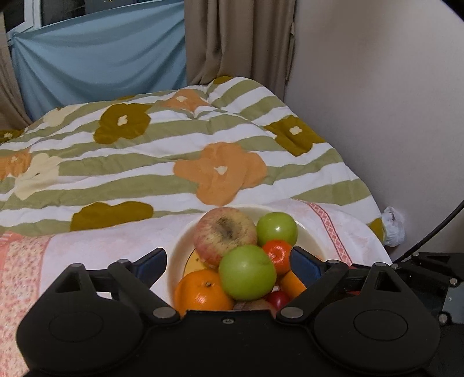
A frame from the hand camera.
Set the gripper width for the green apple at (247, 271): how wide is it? Probably around 0.051 meters.
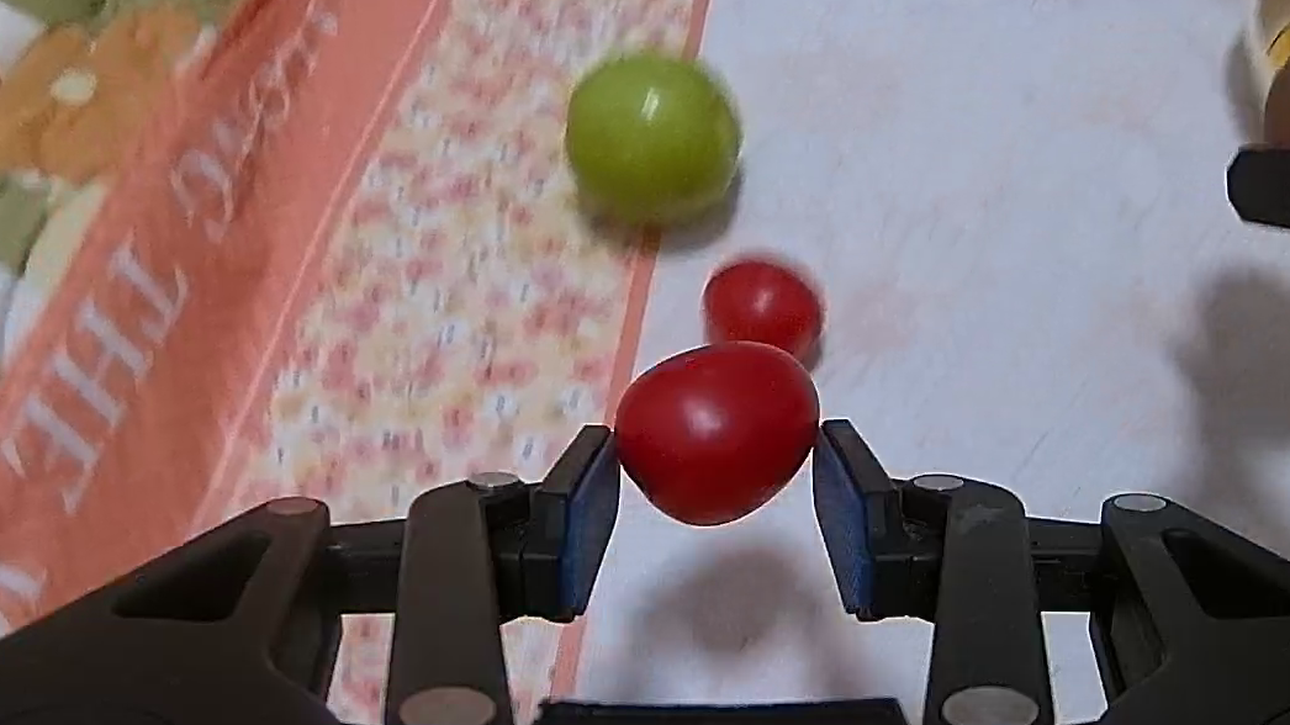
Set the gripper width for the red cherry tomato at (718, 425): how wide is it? Probably around 0.032 meters.
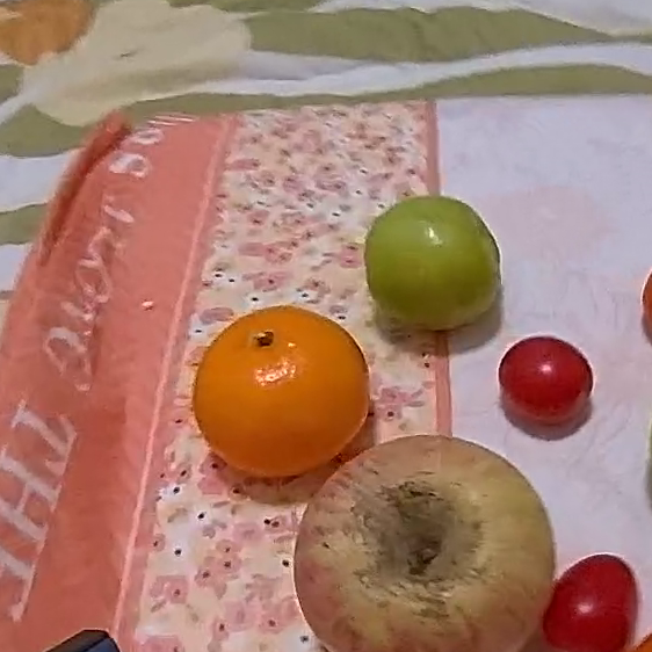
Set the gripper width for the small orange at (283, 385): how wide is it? Probably around 0.059 meters.
